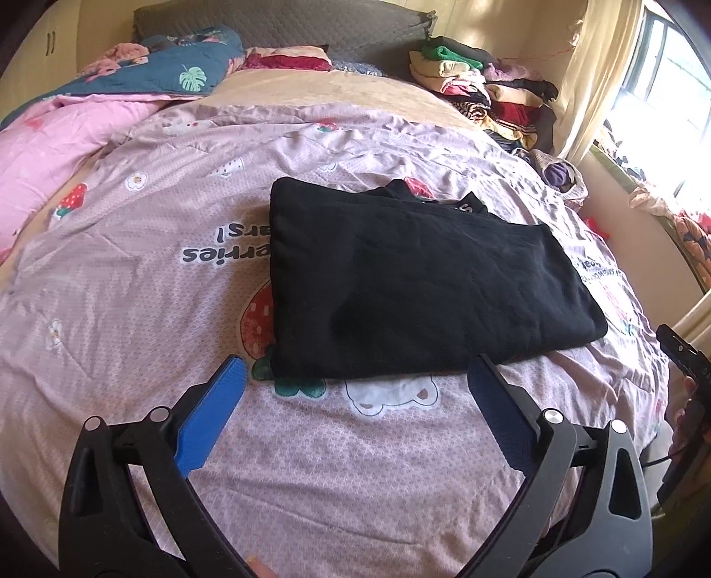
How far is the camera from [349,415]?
17.7cm

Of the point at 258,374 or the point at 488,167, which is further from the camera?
the point at 488,167

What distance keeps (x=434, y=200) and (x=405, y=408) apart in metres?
0.293

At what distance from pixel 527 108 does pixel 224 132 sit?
6.296 ft

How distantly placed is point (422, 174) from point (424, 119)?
0.509 metres

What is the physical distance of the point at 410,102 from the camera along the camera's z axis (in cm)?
95.6

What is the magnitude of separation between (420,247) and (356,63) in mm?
1797

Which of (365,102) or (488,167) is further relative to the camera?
(365,102)

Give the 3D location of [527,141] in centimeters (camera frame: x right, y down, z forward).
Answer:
(120.4, -99.0, 144.2)

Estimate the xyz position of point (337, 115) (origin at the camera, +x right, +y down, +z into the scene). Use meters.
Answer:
(-0.037, -0.359, 0.507)

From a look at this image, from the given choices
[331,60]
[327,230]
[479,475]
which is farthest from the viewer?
[331,60]

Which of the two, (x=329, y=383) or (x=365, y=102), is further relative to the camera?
(x=365, y=102)

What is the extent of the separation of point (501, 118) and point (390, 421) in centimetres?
186.0

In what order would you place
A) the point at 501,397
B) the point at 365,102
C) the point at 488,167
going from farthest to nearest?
the point at 365,102 → the point at 488,167 → the point at 501,397

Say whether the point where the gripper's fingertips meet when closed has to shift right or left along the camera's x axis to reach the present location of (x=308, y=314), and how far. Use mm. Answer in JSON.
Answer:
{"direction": "left", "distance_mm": 33}

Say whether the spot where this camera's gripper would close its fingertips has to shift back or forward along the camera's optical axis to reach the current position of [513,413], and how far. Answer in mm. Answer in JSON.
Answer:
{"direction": "back", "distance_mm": 61}

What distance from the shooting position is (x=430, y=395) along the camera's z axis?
198 millimetres

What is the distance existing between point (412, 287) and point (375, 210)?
109 mm

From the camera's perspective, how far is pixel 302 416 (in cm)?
17.1

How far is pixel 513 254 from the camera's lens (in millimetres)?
309

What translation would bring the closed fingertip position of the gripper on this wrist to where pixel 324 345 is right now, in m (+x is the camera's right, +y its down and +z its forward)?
(-0.020, 0.008, 0.053)

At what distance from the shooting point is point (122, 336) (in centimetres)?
16.6

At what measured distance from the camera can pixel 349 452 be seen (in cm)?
15.7

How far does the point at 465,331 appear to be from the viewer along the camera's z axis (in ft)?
0.709

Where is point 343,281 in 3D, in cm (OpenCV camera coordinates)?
(-0.9, -0.2, 22.7)

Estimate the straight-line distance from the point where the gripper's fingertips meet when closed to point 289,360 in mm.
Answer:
56

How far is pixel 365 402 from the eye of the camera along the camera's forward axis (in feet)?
0.610
